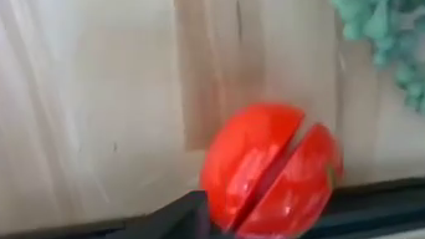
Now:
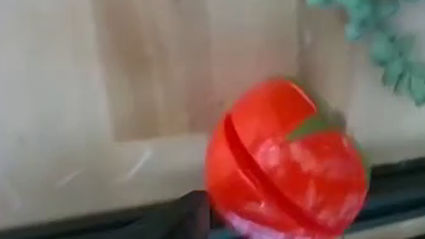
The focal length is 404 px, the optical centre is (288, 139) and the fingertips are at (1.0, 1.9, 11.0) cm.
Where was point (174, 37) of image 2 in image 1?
[237, 65]
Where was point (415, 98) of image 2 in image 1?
out of view
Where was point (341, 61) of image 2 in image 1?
[370, 85]
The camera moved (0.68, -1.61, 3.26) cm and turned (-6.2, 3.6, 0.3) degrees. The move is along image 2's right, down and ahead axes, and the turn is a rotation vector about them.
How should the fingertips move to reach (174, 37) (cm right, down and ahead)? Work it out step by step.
Match in image 1: (237, 65)
Lens distortion: small
Without the rotation = (237, 65) rotated by (6.2, -3.6, -0.3) degrees = (209, 18)
Disparity in x = 209 − 174 = 35 px
Pixels from centre = 209 − 288 = -79 px
Depth = (focal length × move right − pixels from centre × move ahead) ÷ disparity = (404 × 0.68 − (-79) × 3.26) ÷ 35 = (274.72 − (-257.54)) ÷ 35 = 532.26 ÷ 35 = 15.2 cm
Right of the camera = (x − centre x) × depth ÷ focal length = (174 − 288) × 15.2 ÷ 404 = -4.3 cm
Down from the camera = (y − centre y) × depth ÷ focal length = (37 − 139) × 15.2 ÷ 404 = -3.8 cm
From the fingertips = (right, down, depth) − fingertips = (-4.3, -3.8, 15.2) − (1.0, 1.9, 11.0) = (-5.3, -5.7, 4.2) cm
Would closing now pinch that exact spot? no
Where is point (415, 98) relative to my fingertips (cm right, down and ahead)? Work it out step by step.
Match in image 1: out of view, so can't triangulate
Estimated depth ≈ 17.1 cm
Right of the camera = (x − centre x) × depth ÷ focal length = (415 − 288) × 17.1 ÷ 404 = 5.4 cm
Down from the camera = (y − centre y) × depth ÷ focal length = (98 − 139) × 17.1 ÷ 404 = -1.7 cm
From the fingertips = (right, down, depth) − fingertips = (5.4, -1.7, 17.1) − (1.0, 1.9, 11.0) = (4.4, -3.6, 6.1) cm
Would closing now pinch that exact spot? no
